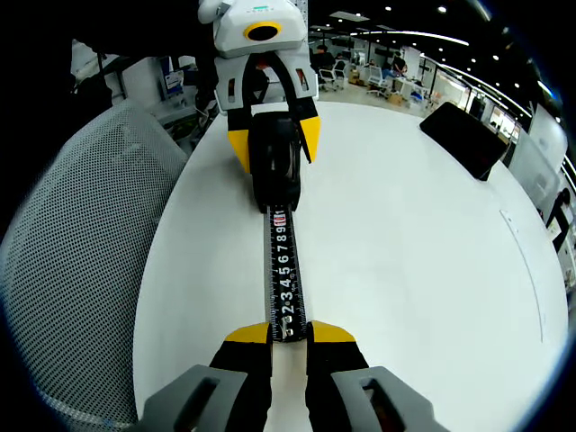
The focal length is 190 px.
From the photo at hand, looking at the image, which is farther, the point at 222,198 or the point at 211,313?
the point at 222,198

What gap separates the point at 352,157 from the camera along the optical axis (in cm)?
23.5

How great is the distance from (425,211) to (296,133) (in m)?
0.165

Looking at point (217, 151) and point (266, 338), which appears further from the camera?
point (217, 151)

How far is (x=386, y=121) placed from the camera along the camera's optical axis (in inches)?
13.03

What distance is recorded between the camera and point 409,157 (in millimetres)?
241

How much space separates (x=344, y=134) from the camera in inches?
10.92

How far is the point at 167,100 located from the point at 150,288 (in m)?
2.117

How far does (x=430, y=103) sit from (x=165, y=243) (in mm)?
5276

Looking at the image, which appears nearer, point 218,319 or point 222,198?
point 218,319

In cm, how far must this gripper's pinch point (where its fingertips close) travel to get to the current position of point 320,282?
3.2

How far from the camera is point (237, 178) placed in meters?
0.217

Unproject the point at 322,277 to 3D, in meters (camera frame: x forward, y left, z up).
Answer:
(0.144, -0.024, -0.038)

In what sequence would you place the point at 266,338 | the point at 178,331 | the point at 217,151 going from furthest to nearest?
the point at 217,151, the point at 178,331, the point at 266,338

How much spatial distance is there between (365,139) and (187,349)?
350 mm

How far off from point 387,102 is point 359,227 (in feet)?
13.324

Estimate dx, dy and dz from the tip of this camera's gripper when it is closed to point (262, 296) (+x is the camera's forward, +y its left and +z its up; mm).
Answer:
(11, 26, 10)

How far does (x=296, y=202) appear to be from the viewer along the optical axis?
0.606 ft

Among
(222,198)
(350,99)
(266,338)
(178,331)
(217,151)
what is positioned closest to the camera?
(266,338)

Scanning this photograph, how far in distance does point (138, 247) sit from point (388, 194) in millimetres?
298

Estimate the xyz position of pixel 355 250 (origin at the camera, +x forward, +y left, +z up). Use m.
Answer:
(0.156, -0.055, -0.019)

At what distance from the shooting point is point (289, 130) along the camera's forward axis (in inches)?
6.20

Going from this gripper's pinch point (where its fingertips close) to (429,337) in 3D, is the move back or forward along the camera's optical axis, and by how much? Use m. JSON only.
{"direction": "back", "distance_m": 0.021}

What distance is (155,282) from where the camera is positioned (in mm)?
140

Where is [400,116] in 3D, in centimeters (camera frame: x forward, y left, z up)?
(36.3, -27.8, 28.3)

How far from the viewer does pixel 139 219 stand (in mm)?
184

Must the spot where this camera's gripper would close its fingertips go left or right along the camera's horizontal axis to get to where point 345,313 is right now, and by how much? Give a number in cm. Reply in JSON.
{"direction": "right", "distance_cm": 3.5}
